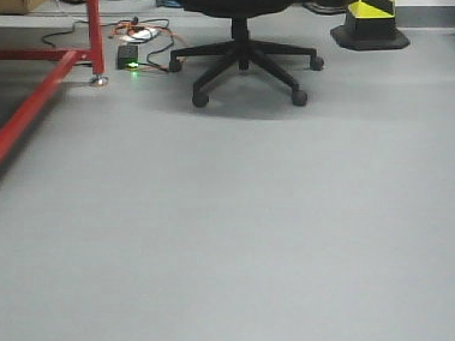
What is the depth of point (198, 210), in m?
1.665
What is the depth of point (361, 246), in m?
1.494
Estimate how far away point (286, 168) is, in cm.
186.3
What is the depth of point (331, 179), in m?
1.766
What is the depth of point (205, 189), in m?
1.760
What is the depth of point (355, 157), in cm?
186.1
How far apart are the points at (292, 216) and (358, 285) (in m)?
0.275
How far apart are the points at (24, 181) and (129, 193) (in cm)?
34.8
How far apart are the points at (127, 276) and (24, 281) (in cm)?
24.3
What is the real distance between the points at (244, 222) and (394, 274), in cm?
41.5
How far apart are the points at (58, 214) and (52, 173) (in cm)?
21.8
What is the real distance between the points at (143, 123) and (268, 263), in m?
0.840
